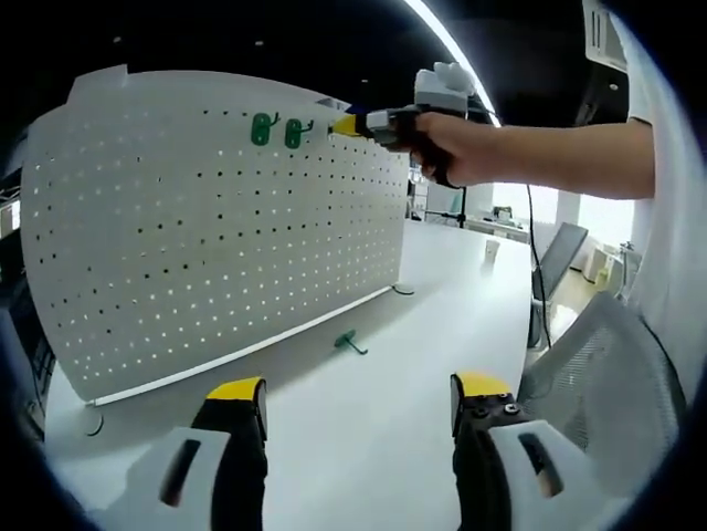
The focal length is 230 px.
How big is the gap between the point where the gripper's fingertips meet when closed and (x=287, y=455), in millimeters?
159

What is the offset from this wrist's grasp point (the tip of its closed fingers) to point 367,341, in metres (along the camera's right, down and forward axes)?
(0.020, 0.068, 0.254)

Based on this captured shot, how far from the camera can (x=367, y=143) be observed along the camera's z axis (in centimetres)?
38.8

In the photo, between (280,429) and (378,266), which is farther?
(378,266)

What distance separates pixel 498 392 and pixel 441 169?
0.869ft

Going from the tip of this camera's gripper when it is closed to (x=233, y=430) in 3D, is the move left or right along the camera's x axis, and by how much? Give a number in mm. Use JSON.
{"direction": "left", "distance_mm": 40}

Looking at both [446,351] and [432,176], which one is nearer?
[432,176]

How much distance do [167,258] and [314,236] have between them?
22.3 cm

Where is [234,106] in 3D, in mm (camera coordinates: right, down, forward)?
(-147, -197, 202)

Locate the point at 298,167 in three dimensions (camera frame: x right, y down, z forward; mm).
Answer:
(-82, -146, 303)

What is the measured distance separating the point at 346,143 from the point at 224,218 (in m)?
0.233

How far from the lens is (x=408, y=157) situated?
1.651ft

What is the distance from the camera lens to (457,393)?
0.282ft

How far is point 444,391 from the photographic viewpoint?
0.271 meters

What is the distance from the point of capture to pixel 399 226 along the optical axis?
54.6 centimetres

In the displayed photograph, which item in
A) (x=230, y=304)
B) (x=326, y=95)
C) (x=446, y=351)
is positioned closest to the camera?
(x=230, y=304)

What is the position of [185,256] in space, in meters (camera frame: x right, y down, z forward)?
(-0.199, -0.017, 0.218)

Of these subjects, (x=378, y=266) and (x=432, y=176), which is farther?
(x=378, y=266)

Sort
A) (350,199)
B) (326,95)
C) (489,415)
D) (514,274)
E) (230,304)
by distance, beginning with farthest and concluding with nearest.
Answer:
(326,95)
(514,274)
(350,199)
(230,304)
(489,415)

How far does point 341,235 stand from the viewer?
16.05 inches

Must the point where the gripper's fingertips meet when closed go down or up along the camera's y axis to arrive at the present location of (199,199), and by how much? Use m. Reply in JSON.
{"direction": "up", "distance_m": 0.131}

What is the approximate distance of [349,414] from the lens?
23.6cm

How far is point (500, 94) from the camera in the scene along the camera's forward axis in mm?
2395

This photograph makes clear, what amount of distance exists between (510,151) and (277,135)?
278mm

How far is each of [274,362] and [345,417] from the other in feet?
0.452

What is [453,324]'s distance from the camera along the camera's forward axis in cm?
43.7

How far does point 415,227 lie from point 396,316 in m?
1.322
